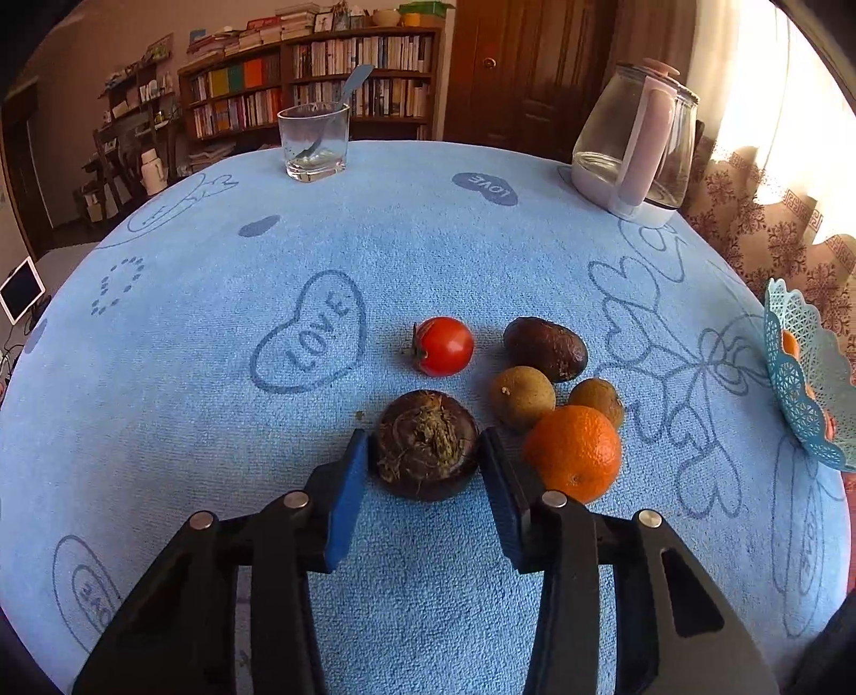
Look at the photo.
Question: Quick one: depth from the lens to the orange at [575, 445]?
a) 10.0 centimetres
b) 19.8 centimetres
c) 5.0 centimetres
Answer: a) 10.0 centimetres

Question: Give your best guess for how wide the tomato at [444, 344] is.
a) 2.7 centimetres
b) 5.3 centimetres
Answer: a) 2.7 centimetres

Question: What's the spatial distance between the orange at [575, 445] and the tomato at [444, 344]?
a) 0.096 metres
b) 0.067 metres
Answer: b) 0.067 metres

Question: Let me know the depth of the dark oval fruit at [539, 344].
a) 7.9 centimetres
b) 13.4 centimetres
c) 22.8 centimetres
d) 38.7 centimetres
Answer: b) 13.4 centimetres

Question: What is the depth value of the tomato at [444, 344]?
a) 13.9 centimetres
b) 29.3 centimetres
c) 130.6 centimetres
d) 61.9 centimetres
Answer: a) 13.9 centimetres

